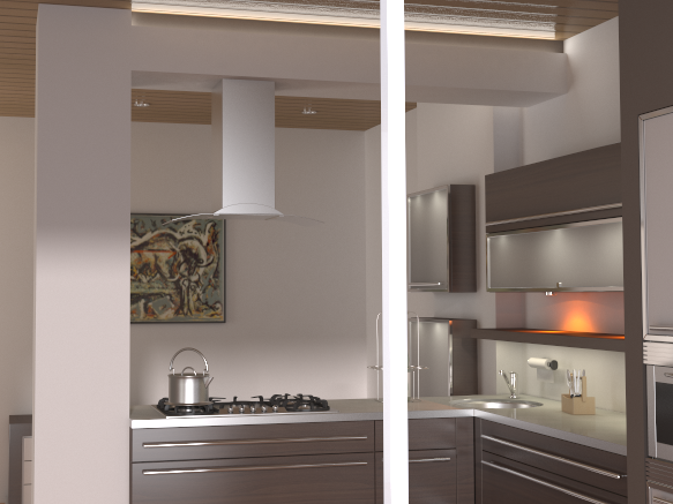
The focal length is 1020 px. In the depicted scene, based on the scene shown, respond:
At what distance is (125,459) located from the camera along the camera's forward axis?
4387 mm

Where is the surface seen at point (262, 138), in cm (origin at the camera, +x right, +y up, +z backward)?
(-34, 52, -471)

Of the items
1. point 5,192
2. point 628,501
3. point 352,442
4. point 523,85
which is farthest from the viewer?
point 5,192

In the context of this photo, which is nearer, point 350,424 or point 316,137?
point 350,424

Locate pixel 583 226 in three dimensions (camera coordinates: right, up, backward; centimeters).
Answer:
(104, 11, -442)

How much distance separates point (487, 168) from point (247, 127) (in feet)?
5.05

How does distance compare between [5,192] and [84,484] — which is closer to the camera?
[84,484]

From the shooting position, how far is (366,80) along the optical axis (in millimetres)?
4806

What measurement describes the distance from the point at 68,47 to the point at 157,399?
356cm

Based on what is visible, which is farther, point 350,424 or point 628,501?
point 350,424

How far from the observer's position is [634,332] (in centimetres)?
356

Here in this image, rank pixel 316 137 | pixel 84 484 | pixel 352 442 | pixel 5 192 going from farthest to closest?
1. pixel 316 137
2. pixel 5 192
3. pixel 352 442
4. pixel 84 484

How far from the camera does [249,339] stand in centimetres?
758

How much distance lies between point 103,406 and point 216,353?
3.14m

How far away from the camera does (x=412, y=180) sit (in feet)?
23.0

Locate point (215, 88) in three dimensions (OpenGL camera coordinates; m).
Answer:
(-0.57, 0.78, -4.81)

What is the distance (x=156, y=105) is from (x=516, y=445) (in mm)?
3571

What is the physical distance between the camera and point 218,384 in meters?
7.50

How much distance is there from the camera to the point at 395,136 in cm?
115

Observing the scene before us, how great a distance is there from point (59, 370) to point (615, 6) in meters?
2.89

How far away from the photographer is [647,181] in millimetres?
3513

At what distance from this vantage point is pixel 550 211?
15.3ft

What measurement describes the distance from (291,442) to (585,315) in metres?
1.55
